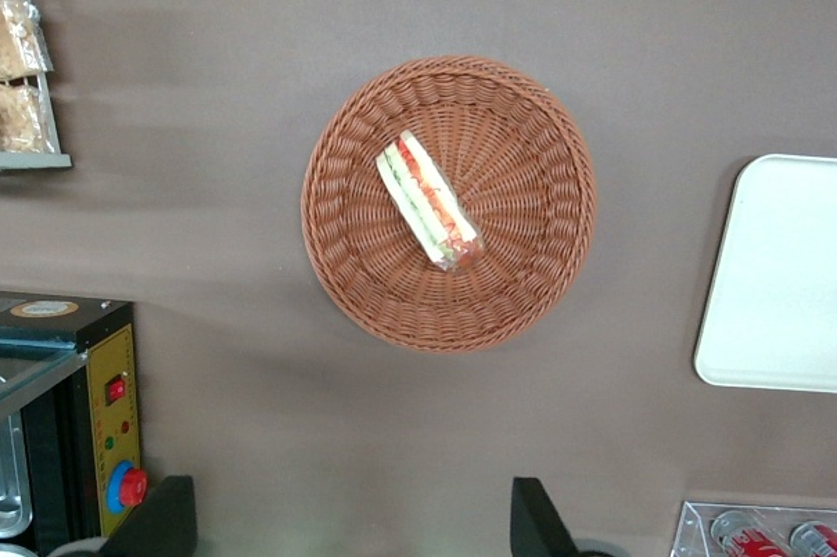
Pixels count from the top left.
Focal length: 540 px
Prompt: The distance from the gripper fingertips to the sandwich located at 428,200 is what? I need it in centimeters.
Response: ~36.1 centimeters.

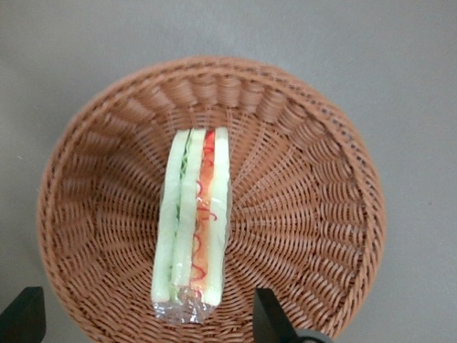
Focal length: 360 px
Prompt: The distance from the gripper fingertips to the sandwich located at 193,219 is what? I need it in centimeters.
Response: ~9.2 centimeters.

